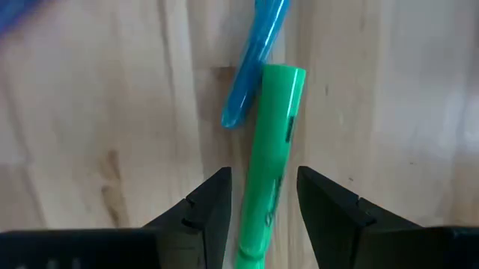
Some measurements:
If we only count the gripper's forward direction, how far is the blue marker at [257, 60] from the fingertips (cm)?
1.9 centimeters.
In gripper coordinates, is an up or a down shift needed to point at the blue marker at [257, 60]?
Up.
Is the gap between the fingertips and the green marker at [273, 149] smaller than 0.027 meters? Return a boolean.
True
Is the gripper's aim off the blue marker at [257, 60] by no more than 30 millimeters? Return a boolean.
False
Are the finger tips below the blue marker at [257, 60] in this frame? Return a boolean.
True.
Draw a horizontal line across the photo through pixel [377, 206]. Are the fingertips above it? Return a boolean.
True.
